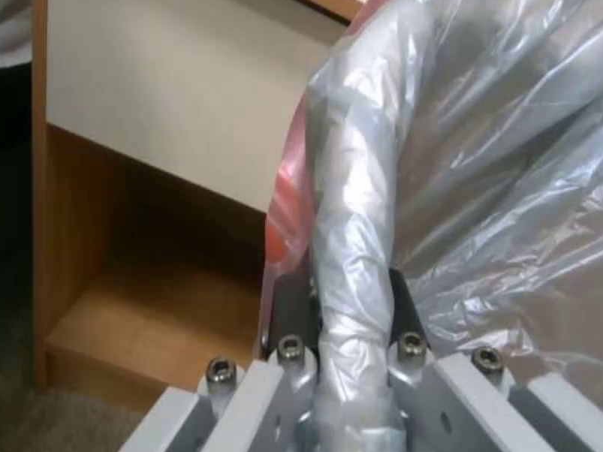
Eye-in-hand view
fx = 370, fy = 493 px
**Question:** Tell me how far it is between the spot at pixel (178, 103) and the garbage bag at (471, 149). [millimeters] Reply in plain English.
**Answer:** A straight line from the spot at pixel (178, 103) to the garbage bag at (471, 149) would be 263 millimetres long.

**Question:** Where along the depth axis is the garbage bag at (471, 149), counting from the camera, in millimeters? Reply in plain English.
**Answer:** Relative to the camera, the garbage bag at (471, 149) sits at a depth of 151 millimetres.

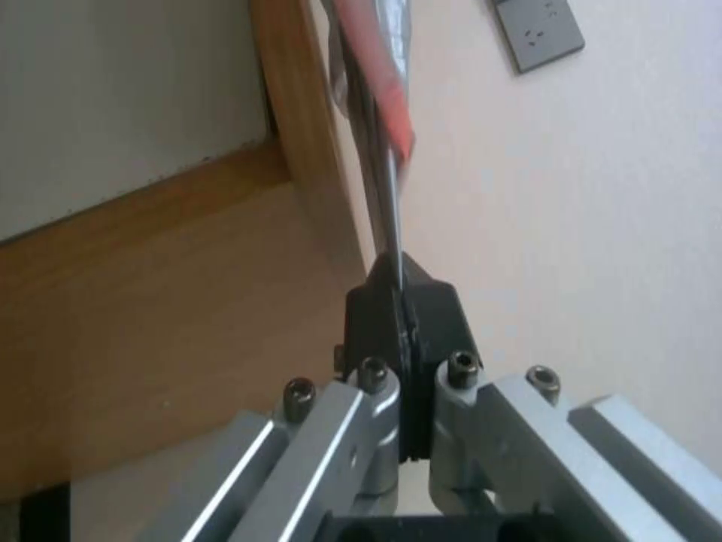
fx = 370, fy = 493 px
**Question:** Tell me how far it is between the spot at pixel (570, 65) and the spot at pixel (539, 350). [millimeters] Reply in plain English.
**Answer:** A straight line from the spot at pixel (570, 65) to the spot at pixel (539, 350) would be 288 millimetres long.

**Question:** Where along the depth axis is the spot at pixel (570, 65), counting from the camera, in millimeters? Reply in plain English.
**Answer:** Relative to the camera, the spot at pixel (570, 65) sits at a depth of 473 millimetres.

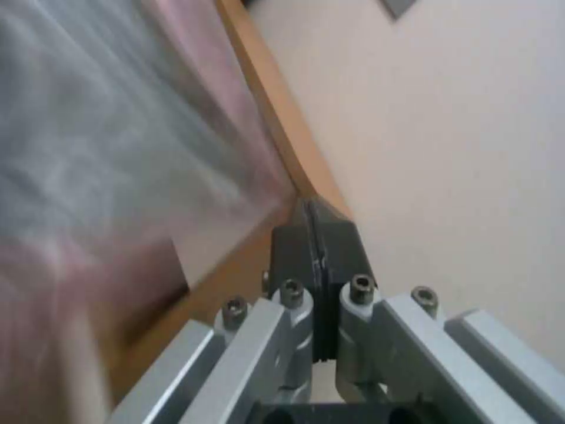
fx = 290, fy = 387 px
**Question:** Tell me how far it is between the spot at pixel (440, 63) and the spot at pixel (478, 199). [millimeters] Reply in plain English.
**Answer:** A straight line from the spot at pixel (440, 63) to the spot at pixel (478, 199) would be 208 millimetres long.

**Question:** Where along the depth axis is the spot at pixel (398, 263), counting from the camera, in millimeters? Reply in plain English.
**Answer:** Relative to the camera, the spot at pixel (398, 263) sits at a depth of 554 millimetres.

